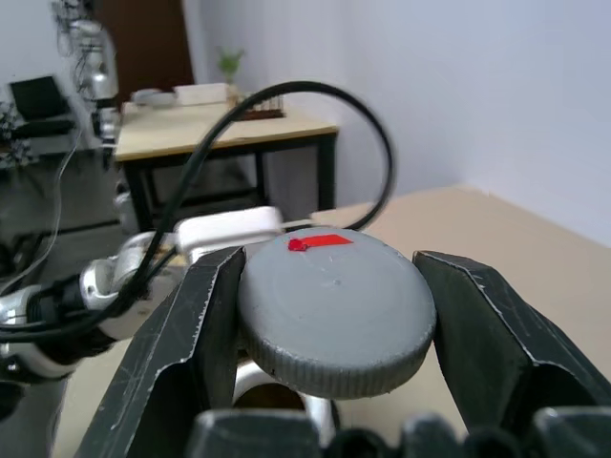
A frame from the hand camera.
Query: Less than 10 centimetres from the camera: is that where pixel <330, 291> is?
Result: Yes
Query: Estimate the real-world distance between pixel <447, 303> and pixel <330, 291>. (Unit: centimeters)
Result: 2.6 centimetres
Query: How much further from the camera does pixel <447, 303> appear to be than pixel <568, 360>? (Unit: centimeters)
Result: 2.3 centimetres
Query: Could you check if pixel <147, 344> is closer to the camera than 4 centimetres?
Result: No
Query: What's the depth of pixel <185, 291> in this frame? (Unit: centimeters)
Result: 7.3 centimetres
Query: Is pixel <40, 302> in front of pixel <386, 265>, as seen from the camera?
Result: No
